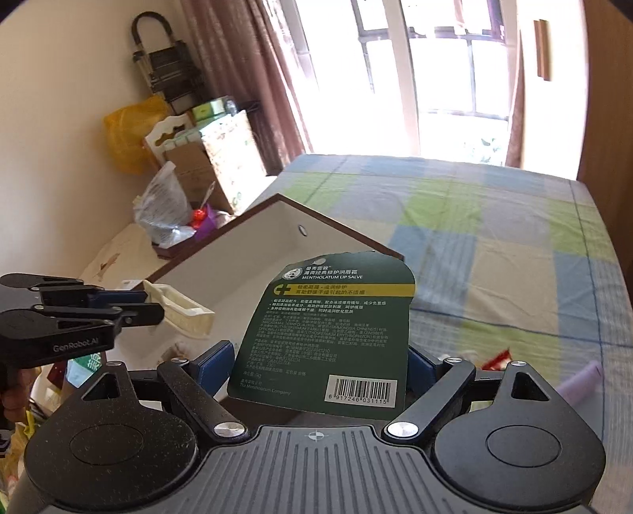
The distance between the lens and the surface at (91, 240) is 135.1 centimeters.
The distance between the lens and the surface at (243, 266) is 47.9 centimeters.
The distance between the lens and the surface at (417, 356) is 11.3 centimeters.
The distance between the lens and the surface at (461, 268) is 41.7 centimeters.
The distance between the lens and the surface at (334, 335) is 13.4 centimeters.
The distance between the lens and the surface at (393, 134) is 176.2 centimeters.
